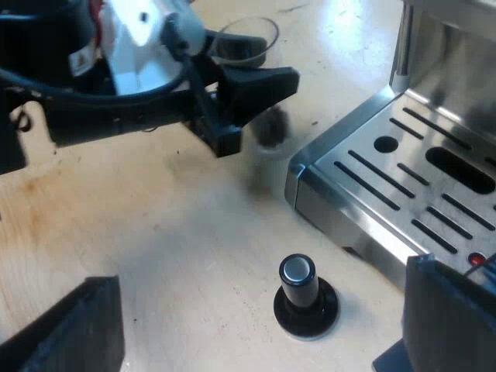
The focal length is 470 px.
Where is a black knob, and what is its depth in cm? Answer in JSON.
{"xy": [305, 301], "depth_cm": 34.0}
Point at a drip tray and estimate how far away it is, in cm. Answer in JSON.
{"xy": [400, 190], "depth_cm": 35.7}
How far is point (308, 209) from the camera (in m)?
0.399
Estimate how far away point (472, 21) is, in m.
0.186
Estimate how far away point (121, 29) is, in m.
0.303
